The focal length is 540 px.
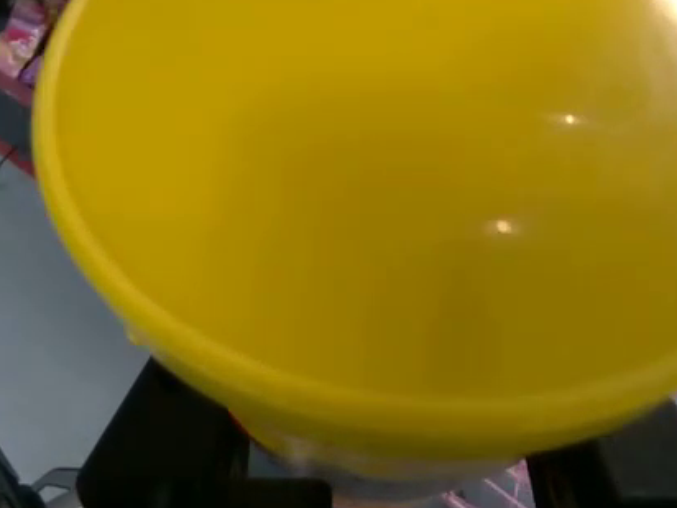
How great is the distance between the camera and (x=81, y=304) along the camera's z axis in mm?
1339

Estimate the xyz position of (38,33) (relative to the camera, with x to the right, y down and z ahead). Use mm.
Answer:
(-572, -420, 1008)

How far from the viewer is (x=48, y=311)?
1.342 metres

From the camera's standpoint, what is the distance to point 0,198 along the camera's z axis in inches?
57.83

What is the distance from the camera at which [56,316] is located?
133.5cm

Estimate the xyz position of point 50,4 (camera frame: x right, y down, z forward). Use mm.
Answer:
(-564, -489, 1033)

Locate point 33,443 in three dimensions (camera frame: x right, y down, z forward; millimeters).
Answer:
(-691, 428, 1210)

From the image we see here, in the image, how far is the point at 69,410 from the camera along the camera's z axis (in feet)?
4.074

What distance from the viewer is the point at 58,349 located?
4.282 ft

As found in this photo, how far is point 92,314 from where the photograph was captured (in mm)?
1327

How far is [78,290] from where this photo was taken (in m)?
1.352

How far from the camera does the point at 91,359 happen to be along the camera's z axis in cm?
128.9
